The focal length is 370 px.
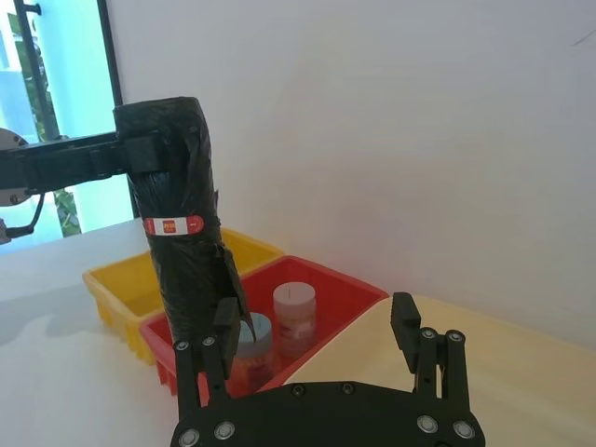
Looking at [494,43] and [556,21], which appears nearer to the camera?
[556,21]

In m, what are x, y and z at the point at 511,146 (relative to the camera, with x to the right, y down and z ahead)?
(0.225, -0.080, 0.385)

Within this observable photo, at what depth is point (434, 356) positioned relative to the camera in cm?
13.8

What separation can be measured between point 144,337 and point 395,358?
0.29m

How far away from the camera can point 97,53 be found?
1.07m

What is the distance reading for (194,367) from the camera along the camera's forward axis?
0.450 feet

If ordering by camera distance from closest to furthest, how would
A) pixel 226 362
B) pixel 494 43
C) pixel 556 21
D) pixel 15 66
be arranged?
pixel 226 362 → pixel 556 21 → pixel 494 43 → pixel 15 66

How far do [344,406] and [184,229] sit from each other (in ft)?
0.47

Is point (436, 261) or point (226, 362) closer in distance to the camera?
point (226, 362)

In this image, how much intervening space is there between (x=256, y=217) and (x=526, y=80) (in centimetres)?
48.6

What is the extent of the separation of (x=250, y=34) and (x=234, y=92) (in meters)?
0.10

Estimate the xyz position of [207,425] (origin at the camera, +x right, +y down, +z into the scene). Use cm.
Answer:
(-2.5, 5.6, 10.1)

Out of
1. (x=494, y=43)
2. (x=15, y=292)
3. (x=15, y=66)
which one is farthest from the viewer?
(x=15, y=66)

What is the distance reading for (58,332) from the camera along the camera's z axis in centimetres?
50.4

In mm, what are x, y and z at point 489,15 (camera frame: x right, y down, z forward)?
(194, -211, 370)

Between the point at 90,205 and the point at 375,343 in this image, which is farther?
the point at 90,205

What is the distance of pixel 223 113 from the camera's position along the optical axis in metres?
0.70

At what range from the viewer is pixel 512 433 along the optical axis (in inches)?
13.64

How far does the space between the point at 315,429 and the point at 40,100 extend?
1846 millimetres

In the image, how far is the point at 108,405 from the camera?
38.7cm

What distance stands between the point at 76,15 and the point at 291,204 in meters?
1.03

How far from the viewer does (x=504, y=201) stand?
1.326 feet

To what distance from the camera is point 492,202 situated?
0.41 m
